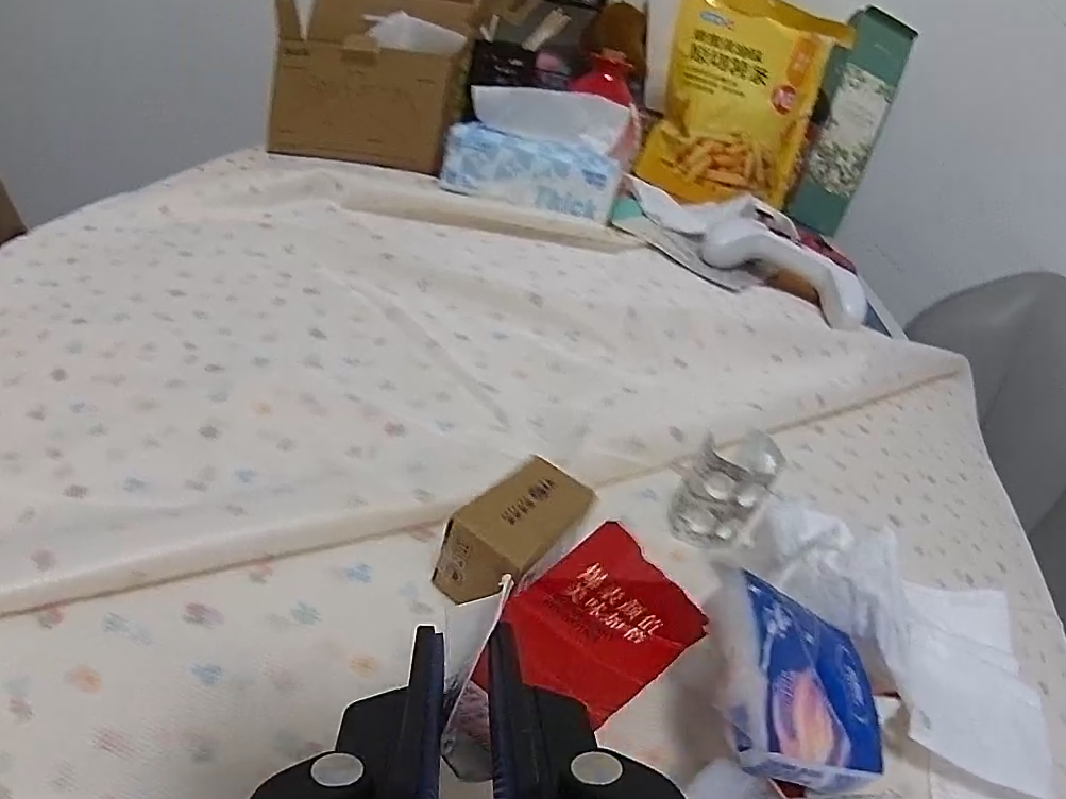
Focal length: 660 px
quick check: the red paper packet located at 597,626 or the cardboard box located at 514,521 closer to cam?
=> It's the red paper packet.
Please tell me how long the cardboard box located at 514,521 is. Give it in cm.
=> Estimated 5.3 cm.
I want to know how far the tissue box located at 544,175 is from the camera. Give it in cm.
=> Approximately 47.0 cm.
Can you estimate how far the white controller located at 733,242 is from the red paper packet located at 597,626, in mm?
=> About 448 mm.
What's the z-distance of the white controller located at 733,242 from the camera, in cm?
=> Approximately 48.9 cm.
